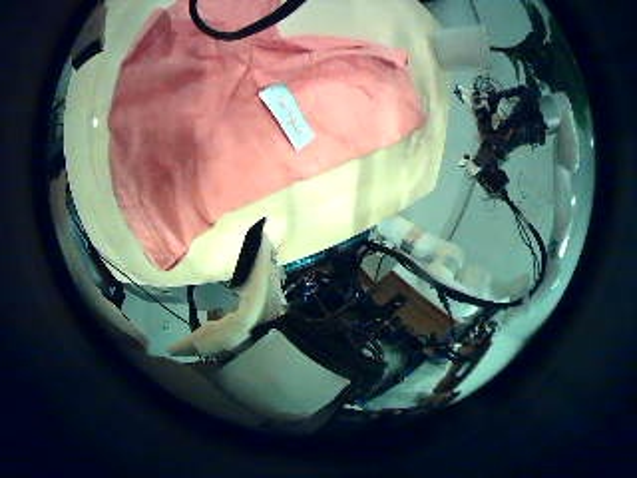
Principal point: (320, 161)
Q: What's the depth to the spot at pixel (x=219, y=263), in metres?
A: Depth: 0.217 m.
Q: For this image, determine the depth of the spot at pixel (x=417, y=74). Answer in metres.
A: The camera is 0.342 m from the spot at pixel (x=417, y=74).
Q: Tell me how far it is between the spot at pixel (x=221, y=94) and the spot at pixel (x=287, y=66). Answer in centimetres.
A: They're about 8.6 cm apart.
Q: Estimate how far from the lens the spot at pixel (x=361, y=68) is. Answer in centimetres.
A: 23.0 cm from the camera.
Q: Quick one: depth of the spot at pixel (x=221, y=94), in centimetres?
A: Looks like 13.6 cm.
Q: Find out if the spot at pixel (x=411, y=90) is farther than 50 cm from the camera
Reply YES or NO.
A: NO
